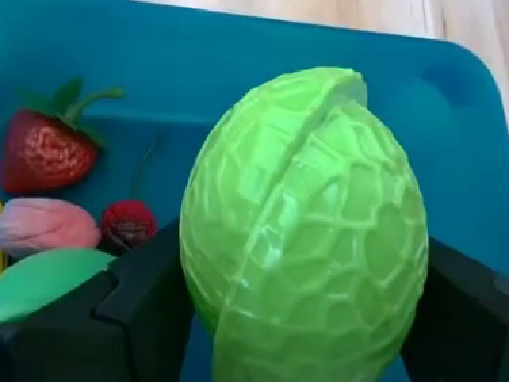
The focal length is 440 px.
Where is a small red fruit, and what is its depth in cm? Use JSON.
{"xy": [127, 226], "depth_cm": 15.1}
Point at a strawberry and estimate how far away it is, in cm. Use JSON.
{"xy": [53, 148], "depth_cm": 14.8}
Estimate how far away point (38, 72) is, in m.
0.156
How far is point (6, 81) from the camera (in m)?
0.153
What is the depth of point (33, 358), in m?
0.039
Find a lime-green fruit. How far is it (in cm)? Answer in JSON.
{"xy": [305, 226], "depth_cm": 6.3}
